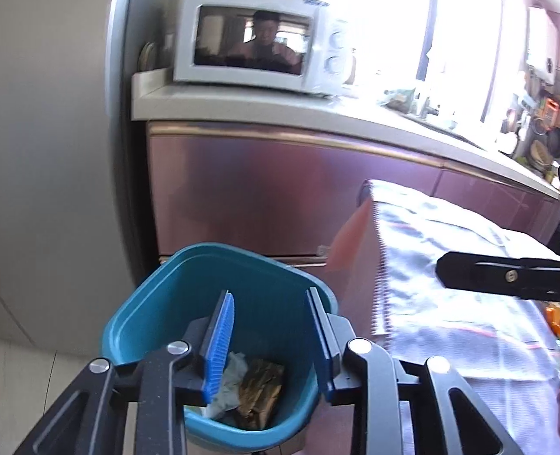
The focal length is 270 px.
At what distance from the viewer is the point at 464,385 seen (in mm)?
54

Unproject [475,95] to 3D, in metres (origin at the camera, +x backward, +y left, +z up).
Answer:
(-1.264, -1.322, 0.883)

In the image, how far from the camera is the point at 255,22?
51.0cm

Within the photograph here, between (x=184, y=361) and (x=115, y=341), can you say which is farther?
(x=115, y=341)

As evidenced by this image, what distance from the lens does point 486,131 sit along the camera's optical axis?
132.9cm

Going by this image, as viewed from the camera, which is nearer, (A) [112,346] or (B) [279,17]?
(A) [112,346]

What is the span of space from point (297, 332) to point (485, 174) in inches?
32.57

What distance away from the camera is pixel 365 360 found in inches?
2.74

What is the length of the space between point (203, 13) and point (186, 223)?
519 mm

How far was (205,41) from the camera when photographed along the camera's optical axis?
0.518 m

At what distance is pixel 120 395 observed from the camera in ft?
0.194

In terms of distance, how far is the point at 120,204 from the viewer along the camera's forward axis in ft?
1.423

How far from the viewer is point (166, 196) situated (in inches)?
20.45

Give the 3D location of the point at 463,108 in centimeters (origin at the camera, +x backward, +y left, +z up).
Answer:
(-112.9, -103.8, 66.8)

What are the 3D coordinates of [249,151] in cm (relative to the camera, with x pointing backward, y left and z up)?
(-50.0, 5.7, 14.7)

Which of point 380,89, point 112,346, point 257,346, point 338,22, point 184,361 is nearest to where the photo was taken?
point 184,361

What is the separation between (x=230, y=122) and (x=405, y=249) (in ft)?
1.218

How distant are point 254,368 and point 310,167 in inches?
15.63

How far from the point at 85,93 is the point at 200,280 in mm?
330

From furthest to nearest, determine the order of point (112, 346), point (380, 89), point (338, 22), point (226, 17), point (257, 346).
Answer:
point (380, 89), point (338, 22), point (226, 17), point (257, 346), point (112, 346)

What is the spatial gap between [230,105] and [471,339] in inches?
19.16

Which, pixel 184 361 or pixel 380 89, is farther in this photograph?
pixel 380 89

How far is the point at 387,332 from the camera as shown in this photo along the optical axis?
181 millimetres
